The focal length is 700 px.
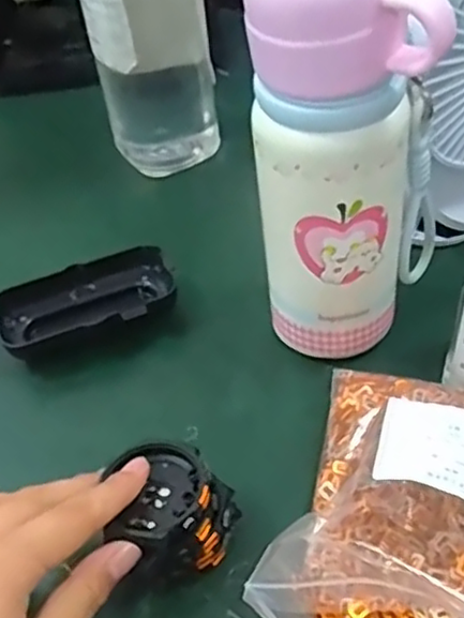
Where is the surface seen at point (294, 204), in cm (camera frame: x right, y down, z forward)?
(3.0, -4.9, 33.3)

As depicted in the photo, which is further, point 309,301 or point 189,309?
point 189,309

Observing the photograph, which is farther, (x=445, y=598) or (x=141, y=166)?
(x=141, y=166)

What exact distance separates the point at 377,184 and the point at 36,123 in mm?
393

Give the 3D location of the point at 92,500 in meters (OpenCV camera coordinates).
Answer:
(-0.057, 0.079, 0.283)

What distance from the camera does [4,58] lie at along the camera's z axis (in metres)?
0.652

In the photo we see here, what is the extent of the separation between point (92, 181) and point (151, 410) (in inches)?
9.01

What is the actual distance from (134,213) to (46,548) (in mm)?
313

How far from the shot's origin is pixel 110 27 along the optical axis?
474mm

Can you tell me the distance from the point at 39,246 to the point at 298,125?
0.270m

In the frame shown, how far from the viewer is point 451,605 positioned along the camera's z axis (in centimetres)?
29.3

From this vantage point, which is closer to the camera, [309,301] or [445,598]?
[445,598]

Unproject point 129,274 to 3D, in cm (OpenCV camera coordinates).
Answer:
(-6.6, -2.1, 45.5)

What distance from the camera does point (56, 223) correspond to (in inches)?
20.93

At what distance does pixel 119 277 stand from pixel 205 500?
0.634ft

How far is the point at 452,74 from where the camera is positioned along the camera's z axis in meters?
0.382

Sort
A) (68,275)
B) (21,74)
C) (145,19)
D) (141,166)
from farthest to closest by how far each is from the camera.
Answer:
(21,74) > (141,166) > (145,19) > (68,275)

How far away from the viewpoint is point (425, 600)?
0.969ft

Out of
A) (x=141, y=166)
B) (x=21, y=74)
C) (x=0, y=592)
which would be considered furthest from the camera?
(x=21, y=74)

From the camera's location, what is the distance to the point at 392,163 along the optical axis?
1.054ft

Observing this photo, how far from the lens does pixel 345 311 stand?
376 mm

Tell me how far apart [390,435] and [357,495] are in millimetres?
37

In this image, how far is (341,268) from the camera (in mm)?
353
